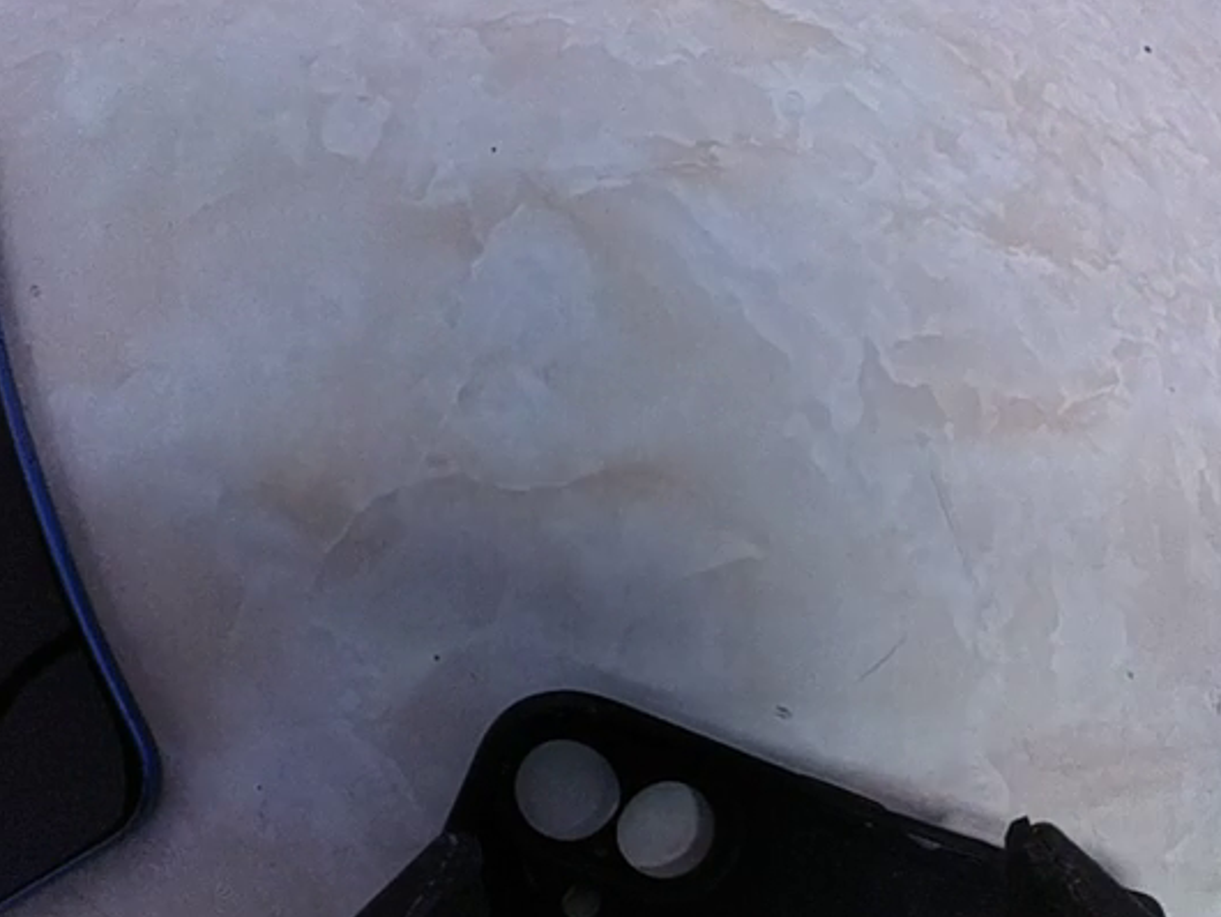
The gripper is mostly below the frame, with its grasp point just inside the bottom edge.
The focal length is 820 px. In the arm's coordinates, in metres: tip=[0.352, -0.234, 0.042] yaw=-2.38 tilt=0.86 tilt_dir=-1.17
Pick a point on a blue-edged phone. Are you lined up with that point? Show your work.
Blue-edged phone: at (74, 747)
Where the gripper would land, going straight down: (667, 845)
Error right in the image ≈ -0.095 m
Error up in the image ≈ 0.009 m
Image right, in the arm's axes = (cos(yaw), sin(yaw)) = (cos(-2.38), sin(-2.38)) = (-0.724, -0.690)
Image up, in the arm's axes = (-sin(yaw), cos(yaw)) = (0.690, -0.724)
Move = error right · image right + error up · image up = -0.095 · (-0.724, -0.690) + 0.009 · (0.690, -0.724) = (0.075, 0.059) m
Goal = tip + move = (0.352, -0.234) + (0.075, 0.059) = (0.427, -0.175) m
Distance to move = √(0.075² + 0.059²) = 0.095 m
Lined up (within 0.02 m)? 0.095 ≥ 0.02, so no
